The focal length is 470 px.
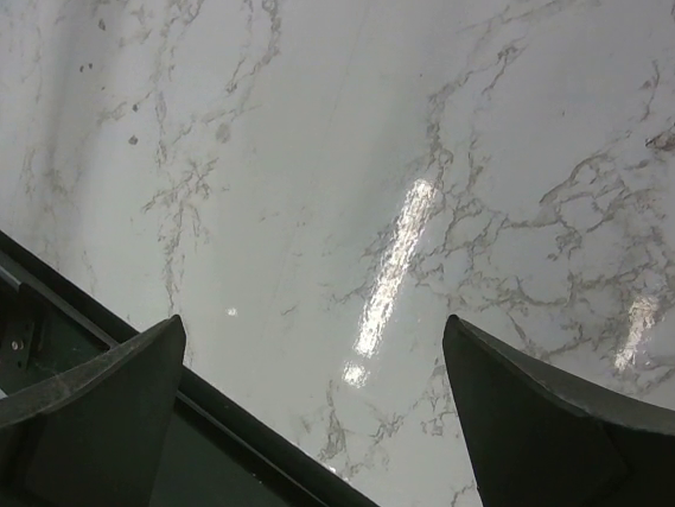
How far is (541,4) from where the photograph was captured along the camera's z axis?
220mm

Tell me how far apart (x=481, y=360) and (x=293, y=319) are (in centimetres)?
18.3

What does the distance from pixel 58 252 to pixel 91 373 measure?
37.1cm

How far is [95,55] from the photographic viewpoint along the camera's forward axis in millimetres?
377

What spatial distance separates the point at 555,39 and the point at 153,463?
0.774 ft

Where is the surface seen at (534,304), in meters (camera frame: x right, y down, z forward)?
(0.094, 0.024, 0.224)

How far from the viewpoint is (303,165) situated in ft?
0.93

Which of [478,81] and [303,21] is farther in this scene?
[303,21]

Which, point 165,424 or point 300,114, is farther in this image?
point 300,114

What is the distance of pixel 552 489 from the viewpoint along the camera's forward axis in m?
0.08

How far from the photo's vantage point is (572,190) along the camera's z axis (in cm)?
21.6

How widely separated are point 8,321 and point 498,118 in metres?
0.47

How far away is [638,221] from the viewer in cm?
20.4

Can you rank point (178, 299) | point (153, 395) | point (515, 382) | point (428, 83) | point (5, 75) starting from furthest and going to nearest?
point (5, 75), point (178, 299), point (428, 83), point (153, 395), point (515, 382)

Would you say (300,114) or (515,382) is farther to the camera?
(300,114)

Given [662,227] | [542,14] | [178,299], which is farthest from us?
[178,299]

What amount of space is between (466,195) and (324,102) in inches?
4.00

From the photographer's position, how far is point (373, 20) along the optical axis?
0.26 meters

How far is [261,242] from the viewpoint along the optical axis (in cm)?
29.9

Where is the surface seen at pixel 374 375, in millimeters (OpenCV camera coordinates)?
(21, 70, 264)

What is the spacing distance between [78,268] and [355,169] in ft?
0.90

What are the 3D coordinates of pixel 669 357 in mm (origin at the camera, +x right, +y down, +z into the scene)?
(141, 44, 199)

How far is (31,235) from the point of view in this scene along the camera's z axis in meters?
0.43
